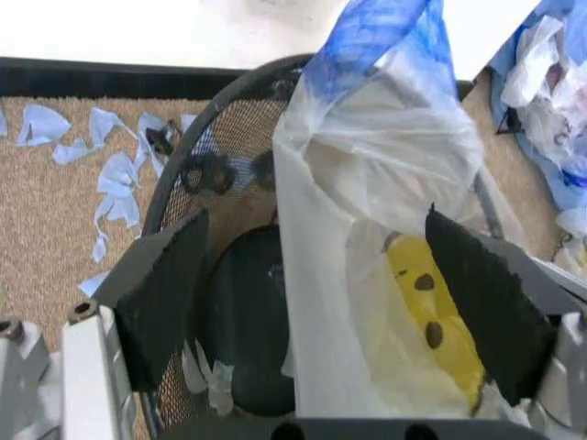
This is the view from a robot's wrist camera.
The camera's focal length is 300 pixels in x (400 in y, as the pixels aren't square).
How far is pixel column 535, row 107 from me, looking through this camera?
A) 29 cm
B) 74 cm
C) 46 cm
B
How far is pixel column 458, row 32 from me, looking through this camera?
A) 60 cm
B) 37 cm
A
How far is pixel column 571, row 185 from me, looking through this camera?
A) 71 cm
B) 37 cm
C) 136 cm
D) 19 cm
A
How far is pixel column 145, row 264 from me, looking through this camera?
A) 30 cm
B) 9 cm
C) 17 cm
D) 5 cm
B
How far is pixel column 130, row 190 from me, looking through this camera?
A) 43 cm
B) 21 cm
A
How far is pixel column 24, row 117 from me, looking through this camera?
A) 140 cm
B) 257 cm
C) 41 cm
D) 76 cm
C
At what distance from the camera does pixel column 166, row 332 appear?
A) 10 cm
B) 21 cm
A
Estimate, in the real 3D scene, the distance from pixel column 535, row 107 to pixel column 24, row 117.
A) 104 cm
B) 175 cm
A
